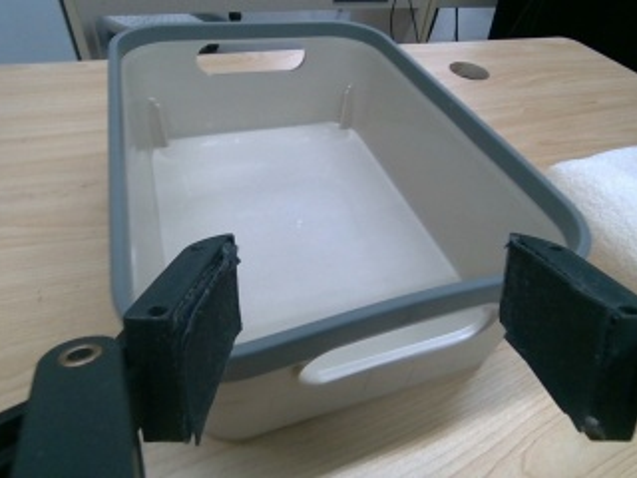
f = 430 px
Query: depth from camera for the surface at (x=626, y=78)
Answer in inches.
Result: about 22 in
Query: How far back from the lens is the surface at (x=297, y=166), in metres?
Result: about 0.34 m
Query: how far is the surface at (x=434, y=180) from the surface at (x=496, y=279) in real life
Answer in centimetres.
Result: about 14 cm
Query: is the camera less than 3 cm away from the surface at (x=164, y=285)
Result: no
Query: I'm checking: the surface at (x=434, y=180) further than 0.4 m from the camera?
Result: no
